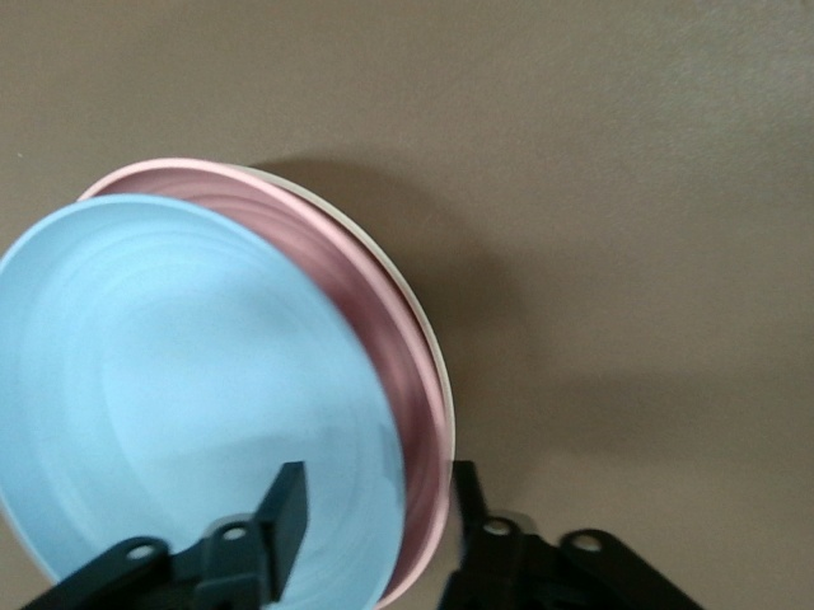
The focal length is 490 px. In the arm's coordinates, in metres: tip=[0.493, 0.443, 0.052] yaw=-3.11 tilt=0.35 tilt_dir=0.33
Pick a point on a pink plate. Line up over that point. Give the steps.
Pink plate: pixel (328, 248)
Spot straight below the gripper: (382, 479)
Offset right in the picture ≈ -0.016 m
Offset up in the picture ≈ 0.079 m
Picture right, in the arm's axes = (cos(yaw), sin(yaw)) = (cos(-3.11), sin(-3.11)) = (-1.000, -0.032)
Picture up, in the arm's axes = (-sin(yaw), cos(yaw)) = (0.032, -1.000)
Move = offset right * picture right + offset up * picture up = -0.016 * (-1.000, -0.032) + 0.079 * (0.032, -1.000) = (0.019, -0.078) m
Target = tip + move = (0.493, 0.443) + (0.019, -0.078) = (0.512, 0.365) m
Length of the move = sqrt(0.019^2 + (-0.078)^2) = 0.080 m
Lined up before moving (within 0.02 m)? 0.080 >= 0.02, so no
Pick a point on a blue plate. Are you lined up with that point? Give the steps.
Blue plate: pixel (176, 362)
Spot straight below the gripper: (382, 479)
Offset right in the picture ≈ -0.091 m
Offset up in the picture ≈ 0.031 m
Picture right, in the arm's axes = (cos(yaw), sin(yaw)) = (cos(-3.11), sin(-3.11)) = (-1.000, -0.032)
Picture up, in the arm's axes = (-sin(yaw), cos(yaw)) = (0.032, -1.000)
Move = offset right * picture right + offset up * picture up = -0.091 * (-1.000, -0.032) + 0.031 * (0.032, -1.000) = (0.092, -0.028) m
Target = tip + move = (0.493, 0.443) + (0.092, -0.028) = (0.585, 0.415) m
Length of the move = sqrt(0.092^2 + (-0.028)^2) = 0.096 m
Lined up (within 0.02 m)? 0.096 >= 0.02, so no
